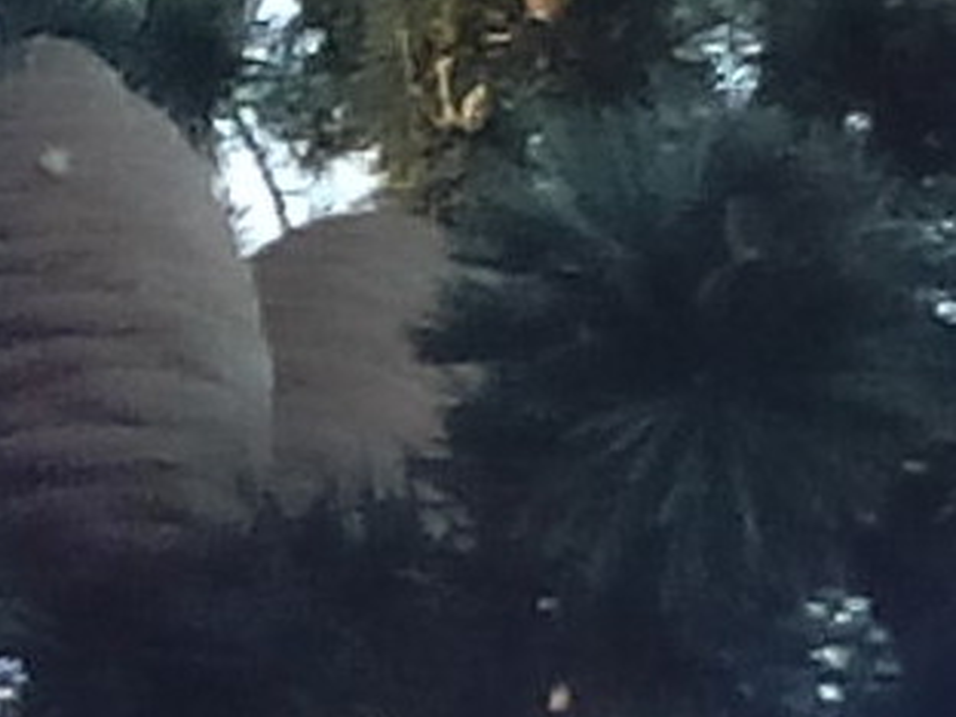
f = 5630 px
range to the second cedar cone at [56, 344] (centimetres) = 78.5
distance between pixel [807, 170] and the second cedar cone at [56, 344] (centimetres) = 15.9
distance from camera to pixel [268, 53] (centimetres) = 96.5
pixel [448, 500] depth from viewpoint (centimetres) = 69.6
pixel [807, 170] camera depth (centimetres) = 65.5
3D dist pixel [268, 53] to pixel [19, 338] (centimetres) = 19.1
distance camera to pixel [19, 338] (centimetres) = 78.6
